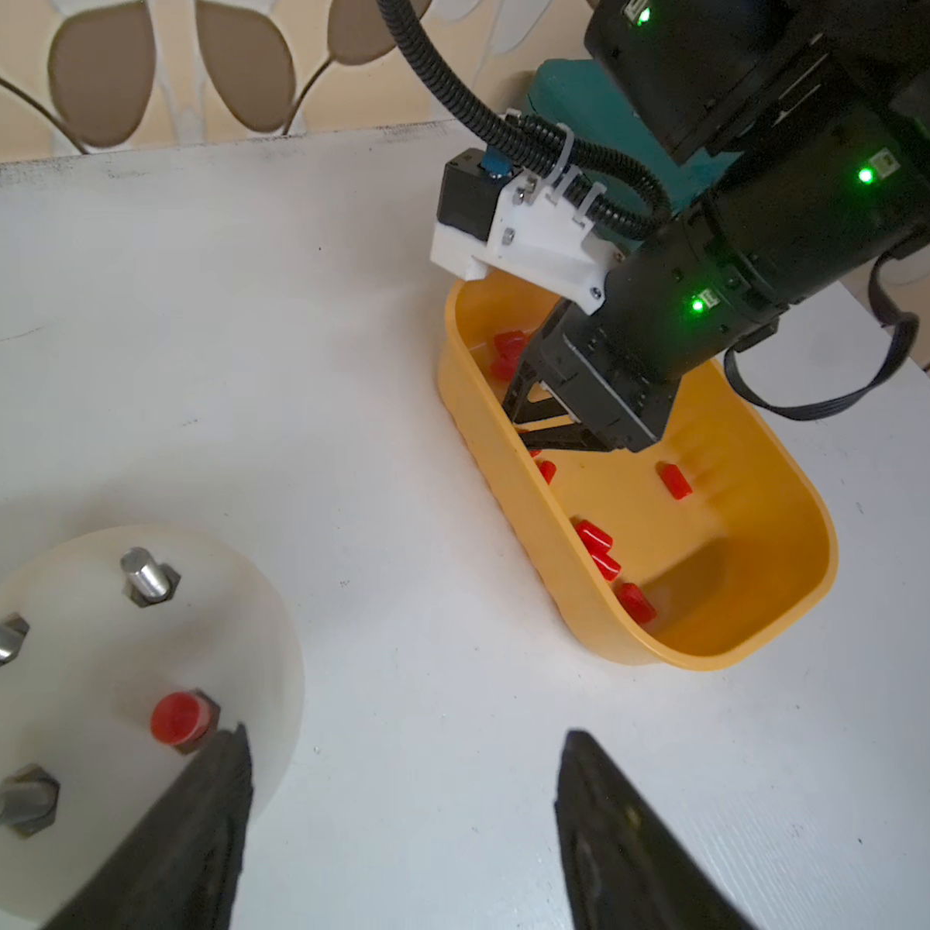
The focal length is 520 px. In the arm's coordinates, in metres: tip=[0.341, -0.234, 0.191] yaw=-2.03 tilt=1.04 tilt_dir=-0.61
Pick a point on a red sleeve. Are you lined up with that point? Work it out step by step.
Red sleeve: at (177, 716)
Where the gripper would land if lowered vertically: (316, 786)
Offset right in the picture ~ -0.046 m
Offset up in the picture ~ 0.010 m
Picture right, in the arm's axes = (cos(yaw), sin(yaw)) = (cos(-2.03), sin(-2.03)) = (-0.443, -0.896)
Picture up, in the arm's axes = (-sin(yaw), cos(yaw)) = (0.896, -0.443)
Move = offset right * picture right + offset up * picture up = -0.046 * (-0.443, -0.896) + 0.010 * (0.896, -0.443) = (0.029, 0.037) m
Goal = tip + move = (0.341, -0.234) + (0.029, 0.037) = (0.370, -0.197) m
Distance to move = sqrt(0.029**2 + 0.037**2) = 0.047 m
Lined up (within 0.02 m)? 0.047 >= 0.02, so no
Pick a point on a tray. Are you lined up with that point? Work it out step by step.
Tray: at (827, 555)
Where the gripper would land if lowered vertically: (316, 786)
Offset right in the picture ~ 0.262 m
Offset up in the picture ~ 0.099 m
Picture right, in the arm's axes = (cos(yaw), sin(yaw)) = (cos(-2.03), sin(-2.03)) = (-0.443, -0.896)
Picture up, in the arm's axes = (-sin(yaw), cos(yaw)) = (0.896, -0.443)
Move = offset right * picture right + offset up * picture up = 0.262 * (-0.443, -0.896) + 0.099 * (0.896, -0.443) = (-0.027, -0.279) m
Goal = tip + move = (0.341, -0.234) + (-0.027, -0.279) = (0.314, -0.513) m
Distance to move = sqrt((-0.027)**2 + (-0.279)**2) = 0.280 m
Lined up (within 0.02 m)? 0.280 >= 0.02, so no
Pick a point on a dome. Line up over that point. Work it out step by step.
Dome: at (80, 707)
Where the gripper would land if lowered vertically: (316, 786)
Offset right in the picture ~ -0.074 m
Offset up in the picture ~ 0.014 m
Picture right, in the arm's axes = (cos(yaw), sin(yaw)) = (cos(-2.03), sin(-2.03)) = (-0.443, -0.896)
Picture up, in the arm's axes = (-sin(yaw), cos(yaw)) = (0.896, -0.443)
Move = offset right * picture right + offset up * picture up = -0.074 * (-0.443, -0.896) + 0.014 * (0.896, -0.443) = (0.045, 0.060) m
Goal = tip + move = (0.341, -0.234) + (0.045, 0.060) = (0.386, -0.174) m
Distance to move = sqrt(0.045**2 + 0.060**2) = 0.075 m
Lined up already (within 0.02 m)? 0.075 >= 0.02, so no
